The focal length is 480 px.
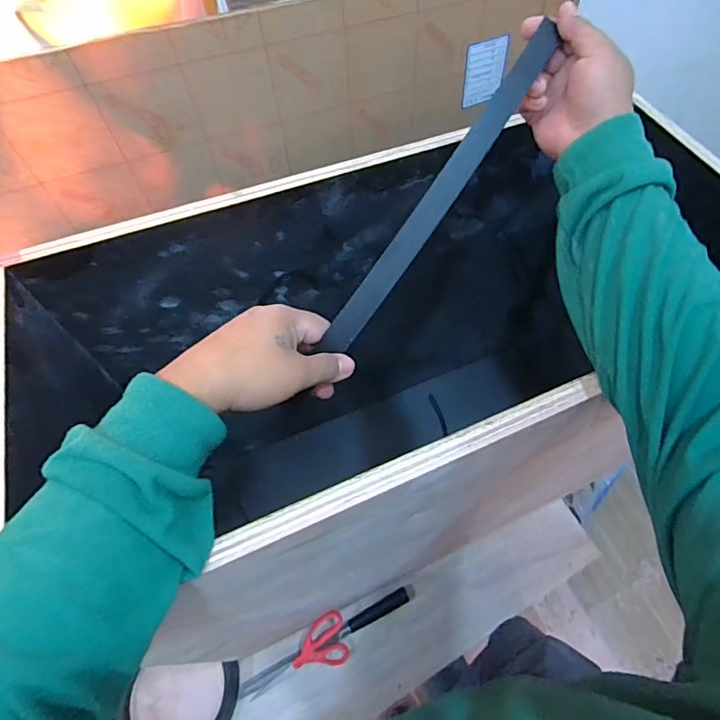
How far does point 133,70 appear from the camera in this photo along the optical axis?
522 millimetres

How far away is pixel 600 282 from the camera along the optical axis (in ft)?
1.195

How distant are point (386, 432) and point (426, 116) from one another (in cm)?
59.7

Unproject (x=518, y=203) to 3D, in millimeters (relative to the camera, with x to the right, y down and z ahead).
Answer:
(228, -225, 660)

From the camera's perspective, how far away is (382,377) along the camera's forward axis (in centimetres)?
94.4

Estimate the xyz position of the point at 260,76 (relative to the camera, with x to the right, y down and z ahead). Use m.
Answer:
(-0.119, -0.351, 0.579)

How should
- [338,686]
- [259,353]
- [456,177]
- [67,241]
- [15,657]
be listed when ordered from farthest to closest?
[338,686] → [67,241] → [456,177] → [259,353] → [15,657]

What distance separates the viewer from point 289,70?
1.920ft

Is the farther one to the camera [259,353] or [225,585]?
[225,585]

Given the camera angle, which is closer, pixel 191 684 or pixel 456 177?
pixel 456 177

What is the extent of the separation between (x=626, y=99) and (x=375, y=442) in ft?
2.459

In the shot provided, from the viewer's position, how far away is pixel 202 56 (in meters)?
0.537

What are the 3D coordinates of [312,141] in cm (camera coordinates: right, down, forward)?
(-6.6, -31.5, 67.6)

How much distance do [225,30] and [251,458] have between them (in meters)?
0.679

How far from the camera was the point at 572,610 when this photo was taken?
1.235 metres

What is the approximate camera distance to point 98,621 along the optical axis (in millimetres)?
275

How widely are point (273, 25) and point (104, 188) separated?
0.291 metres

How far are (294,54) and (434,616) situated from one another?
872mm

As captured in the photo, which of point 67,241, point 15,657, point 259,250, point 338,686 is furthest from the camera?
point 338,686

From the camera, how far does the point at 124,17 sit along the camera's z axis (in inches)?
19.08

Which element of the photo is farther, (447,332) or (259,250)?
(447,332)

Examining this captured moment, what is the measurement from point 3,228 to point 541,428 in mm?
659

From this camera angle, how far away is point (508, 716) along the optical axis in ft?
1.101
